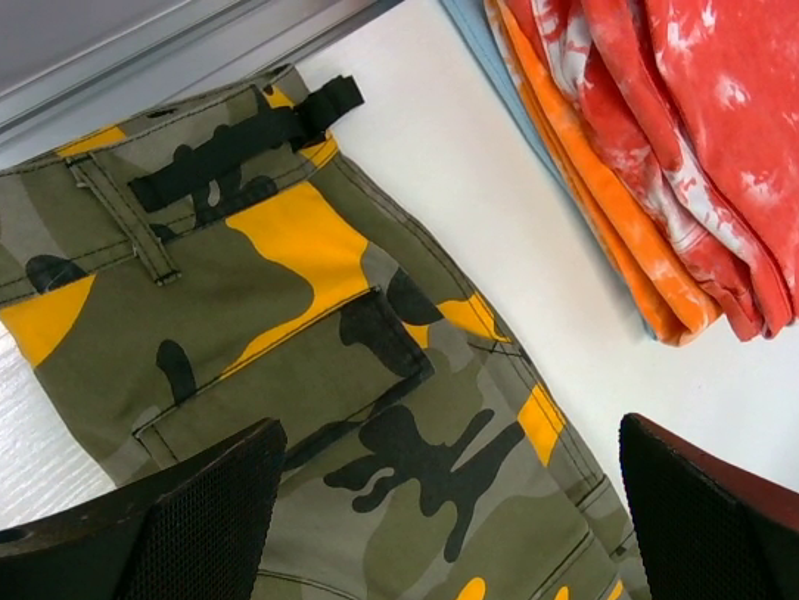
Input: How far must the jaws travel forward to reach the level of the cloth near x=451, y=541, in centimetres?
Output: 4.8
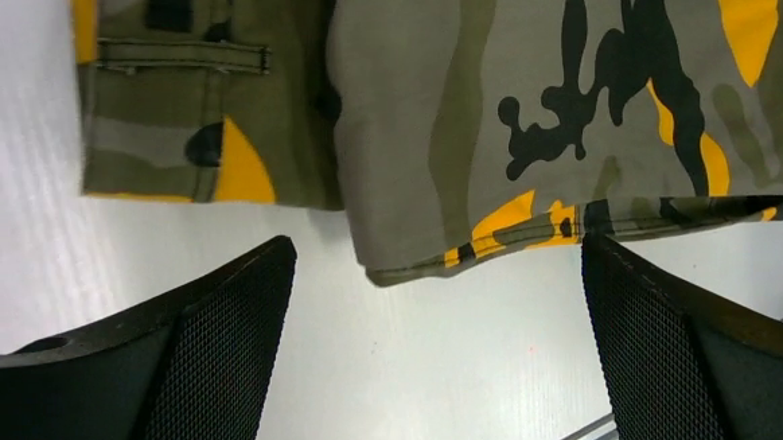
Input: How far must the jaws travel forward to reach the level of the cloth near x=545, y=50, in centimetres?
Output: 13.8
